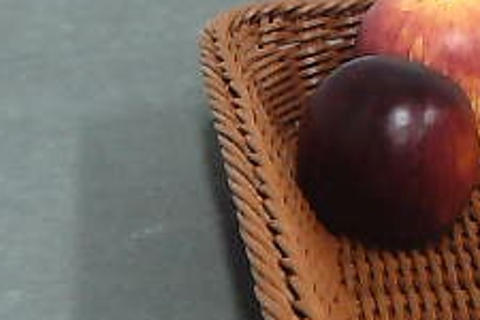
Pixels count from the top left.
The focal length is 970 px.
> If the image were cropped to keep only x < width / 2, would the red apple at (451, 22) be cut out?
yes
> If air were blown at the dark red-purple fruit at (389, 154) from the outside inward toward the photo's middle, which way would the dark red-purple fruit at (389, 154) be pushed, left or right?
left
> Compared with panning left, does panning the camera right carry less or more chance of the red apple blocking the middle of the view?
more
